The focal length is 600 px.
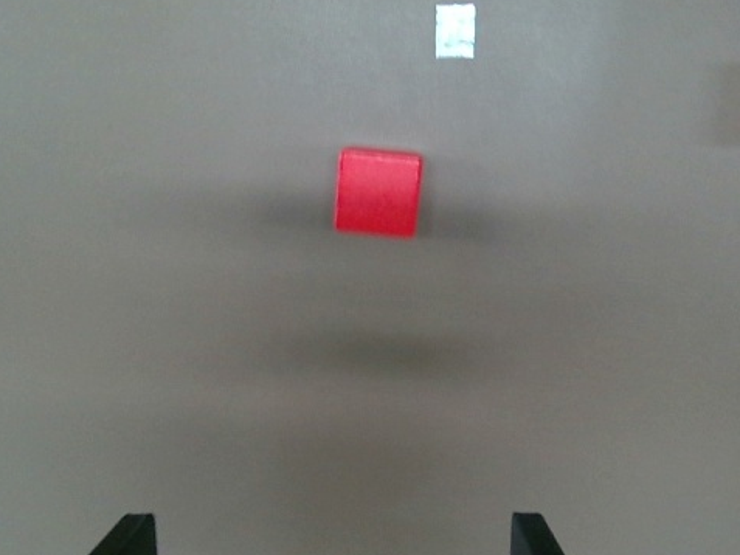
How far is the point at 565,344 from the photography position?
1.398 ft

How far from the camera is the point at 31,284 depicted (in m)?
0.437

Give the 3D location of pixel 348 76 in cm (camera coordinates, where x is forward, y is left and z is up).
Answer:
(38.9, 1.4, 12.8)

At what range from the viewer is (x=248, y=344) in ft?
1.444

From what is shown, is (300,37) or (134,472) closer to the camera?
(300,37)

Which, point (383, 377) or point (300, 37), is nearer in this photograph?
point (300, 37)

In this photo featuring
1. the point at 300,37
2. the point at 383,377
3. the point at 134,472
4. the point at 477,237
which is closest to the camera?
the point at 300,37

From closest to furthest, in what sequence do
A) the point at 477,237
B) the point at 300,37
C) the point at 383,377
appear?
the point at 300,37, the point at 477,237, the point at 383,377

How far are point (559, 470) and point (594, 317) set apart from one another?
0.125 meters

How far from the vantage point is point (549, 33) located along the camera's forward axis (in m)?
0.376

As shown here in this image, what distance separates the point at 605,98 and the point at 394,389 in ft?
0.800

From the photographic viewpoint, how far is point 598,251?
408 mm

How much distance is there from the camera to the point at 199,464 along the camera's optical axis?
1.536 feet

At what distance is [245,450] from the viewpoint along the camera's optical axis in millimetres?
462

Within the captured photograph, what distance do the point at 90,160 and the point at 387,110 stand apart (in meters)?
0.204

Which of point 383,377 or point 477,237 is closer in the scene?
point 477,237

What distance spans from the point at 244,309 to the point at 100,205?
12.3cm

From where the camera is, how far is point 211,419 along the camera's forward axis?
45.7cm

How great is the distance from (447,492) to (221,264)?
24.5 centimetres

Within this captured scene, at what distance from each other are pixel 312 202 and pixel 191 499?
0.262m

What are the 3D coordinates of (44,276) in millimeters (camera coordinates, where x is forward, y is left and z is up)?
(435, 237, 0)

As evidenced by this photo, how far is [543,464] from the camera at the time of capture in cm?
45.1

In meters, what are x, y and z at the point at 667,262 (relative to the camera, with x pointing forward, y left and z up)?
(0.407, -0.203, 0.010)
